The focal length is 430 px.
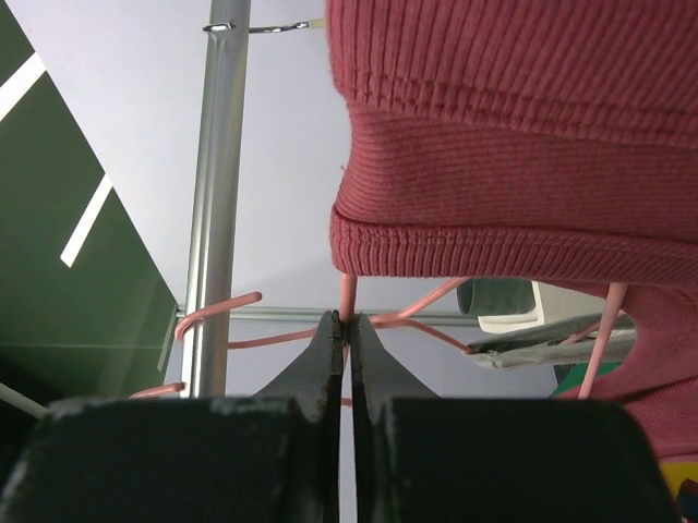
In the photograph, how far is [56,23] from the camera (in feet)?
1.777

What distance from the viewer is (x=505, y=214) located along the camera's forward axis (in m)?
0.105

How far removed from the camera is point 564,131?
0.286 ft

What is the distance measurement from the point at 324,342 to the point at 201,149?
0.386 feet

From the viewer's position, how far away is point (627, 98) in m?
0.083

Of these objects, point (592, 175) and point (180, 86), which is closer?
point (592, 175)

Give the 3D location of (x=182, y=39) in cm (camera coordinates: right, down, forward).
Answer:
(-22.3, -29.7, 55.4)

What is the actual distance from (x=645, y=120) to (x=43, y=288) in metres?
1.725

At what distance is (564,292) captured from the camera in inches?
20.13

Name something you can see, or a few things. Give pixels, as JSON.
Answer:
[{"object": "pink hanger wire", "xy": [347, 292]}]

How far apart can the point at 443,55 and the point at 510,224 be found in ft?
0.151

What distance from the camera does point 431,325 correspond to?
1.092 meters

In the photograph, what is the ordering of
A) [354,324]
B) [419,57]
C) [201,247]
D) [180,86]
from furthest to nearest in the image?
[180,86] > [201,247] > [354,324] > [419,57]

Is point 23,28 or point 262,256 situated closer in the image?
point 23,28

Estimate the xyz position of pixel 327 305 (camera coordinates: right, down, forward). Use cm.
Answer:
(-6.4, 9.9, 107.8)

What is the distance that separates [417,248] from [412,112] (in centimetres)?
3.5

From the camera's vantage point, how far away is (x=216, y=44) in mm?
195

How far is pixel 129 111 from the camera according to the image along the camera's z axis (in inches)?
25.23
